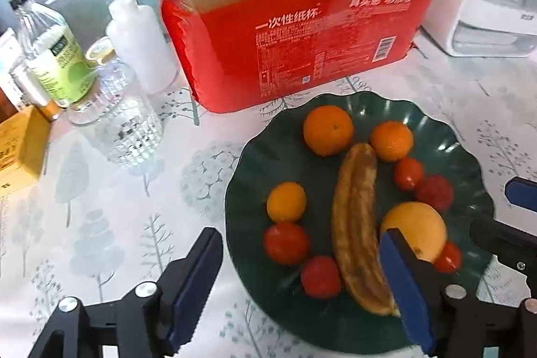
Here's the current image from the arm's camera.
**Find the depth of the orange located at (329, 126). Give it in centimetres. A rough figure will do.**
25

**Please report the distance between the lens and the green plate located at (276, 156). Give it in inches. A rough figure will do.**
10

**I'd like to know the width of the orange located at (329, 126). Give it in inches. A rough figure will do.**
2

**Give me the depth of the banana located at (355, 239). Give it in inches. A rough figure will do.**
8

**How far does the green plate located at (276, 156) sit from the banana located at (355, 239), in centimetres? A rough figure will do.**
11

